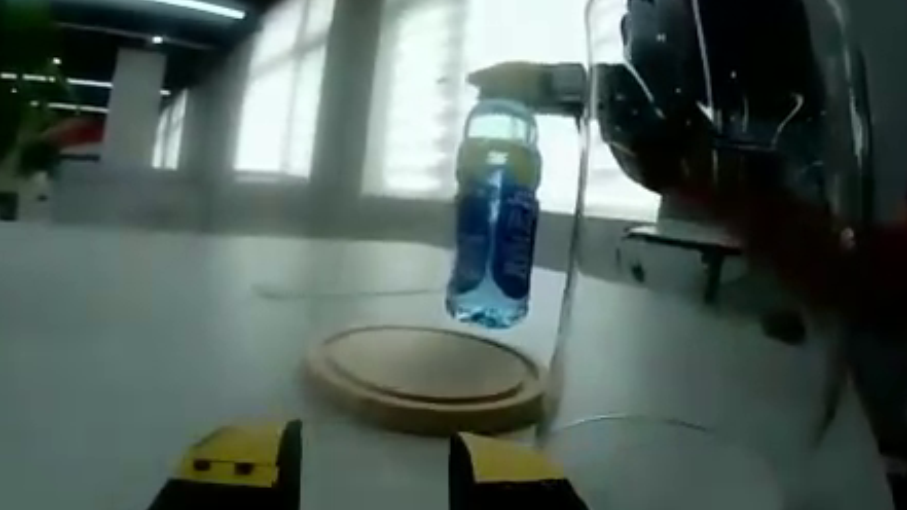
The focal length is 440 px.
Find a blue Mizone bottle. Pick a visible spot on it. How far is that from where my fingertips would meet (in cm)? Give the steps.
Where the fingertips would meet: at (387, 415), depth ~ 12.4 cm
Blue Mizone bottle: at (498, 163), depth ~ 30.1 cm
Forward = object depth - fingertip depth = 30.1 - 12.4 = 17.7 cm
Right of the fingertips ~ 7.6 cm
Down from the fingertips ~ -11.0 cm
Total distance = sqrt(forward**2 + right**2 + down**2) = sqrt(17.7**2 + 7.6**2 + (-11.0)**2) = 22.2 cm
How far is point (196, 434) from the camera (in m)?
0.201
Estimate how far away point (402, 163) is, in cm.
220.2
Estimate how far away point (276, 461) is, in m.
0.091
